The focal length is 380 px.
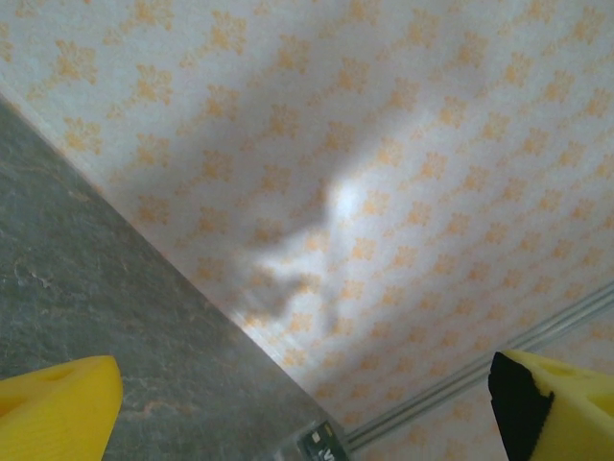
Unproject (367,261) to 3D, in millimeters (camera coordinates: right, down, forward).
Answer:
(127, 59, 734)

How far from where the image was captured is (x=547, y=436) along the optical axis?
72 mm

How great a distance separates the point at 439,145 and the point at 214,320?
1.617 feet

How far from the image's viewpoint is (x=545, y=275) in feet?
2.795

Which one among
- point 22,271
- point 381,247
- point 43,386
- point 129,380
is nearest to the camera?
point 43,386

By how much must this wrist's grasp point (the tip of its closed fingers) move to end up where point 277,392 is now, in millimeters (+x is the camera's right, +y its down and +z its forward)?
(-48, 273, 627)

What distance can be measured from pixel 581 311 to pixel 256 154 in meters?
0.863

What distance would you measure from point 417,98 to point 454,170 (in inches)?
6.15

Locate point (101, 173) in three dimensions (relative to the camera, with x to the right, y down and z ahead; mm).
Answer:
(-296, -86, 552)

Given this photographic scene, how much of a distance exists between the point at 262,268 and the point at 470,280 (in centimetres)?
45.6

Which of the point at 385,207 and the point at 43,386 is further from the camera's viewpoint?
the point at 385,207

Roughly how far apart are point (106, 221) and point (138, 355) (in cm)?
20.6

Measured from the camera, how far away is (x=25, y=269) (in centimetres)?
35.2

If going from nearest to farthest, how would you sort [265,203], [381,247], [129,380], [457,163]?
[129,380] → [265,203] → [457,163] → [381,247]

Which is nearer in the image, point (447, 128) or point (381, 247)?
point (447, 128)

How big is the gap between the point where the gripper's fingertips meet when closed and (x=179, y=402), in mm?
415

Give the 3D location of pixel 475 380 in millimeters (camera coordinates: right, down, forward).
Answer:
(423, 365, 916)

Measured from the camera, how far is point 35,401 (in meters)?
0.069

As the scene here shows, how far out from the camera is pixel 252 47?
522 millimetres

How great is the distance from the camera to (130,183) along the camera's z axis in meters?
0.568

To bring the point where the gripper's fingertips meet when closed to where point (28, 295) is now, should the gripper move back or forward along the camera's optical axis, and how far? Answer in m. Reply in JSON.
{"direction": "forward", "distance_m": 0.246}

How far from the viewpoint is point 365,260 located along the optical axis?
0.731 m

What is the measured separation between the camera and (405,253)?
74.4 cm

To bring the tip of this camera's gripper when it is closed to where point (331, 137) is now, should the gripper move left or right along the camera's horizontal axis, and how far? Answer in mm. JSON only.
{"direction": "right", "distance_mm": 46}

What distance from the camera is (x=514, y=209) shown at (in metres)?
0.751

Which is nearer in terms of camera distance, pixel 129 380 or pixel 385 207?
pixel 129 380

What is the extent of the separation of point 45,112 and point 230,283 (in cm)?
38.2
